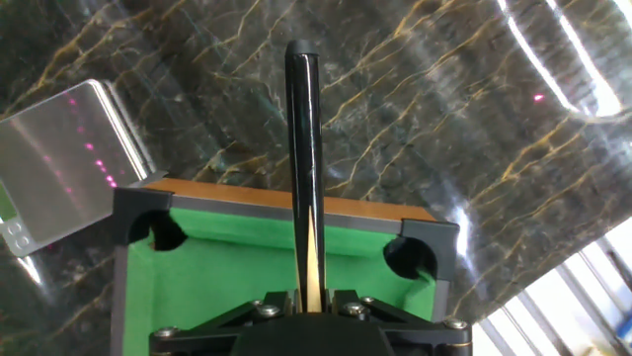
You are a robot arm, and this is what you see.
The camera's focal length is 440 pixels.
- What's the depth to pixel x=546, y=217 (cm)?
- That's 36.8 cm.
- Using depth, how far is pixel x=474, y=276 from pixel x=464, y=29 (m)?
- Approximately 0.202 m.
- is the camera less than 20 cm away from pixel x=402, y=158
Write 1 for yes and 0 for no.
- 0
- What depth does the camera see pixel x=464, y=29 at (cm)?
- It's about 35.4 cm away.
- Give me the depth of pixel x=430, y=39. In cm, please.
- That's 35.5 cm.
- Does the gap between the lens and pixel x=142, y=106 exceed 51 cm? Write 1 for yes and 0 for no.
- 0
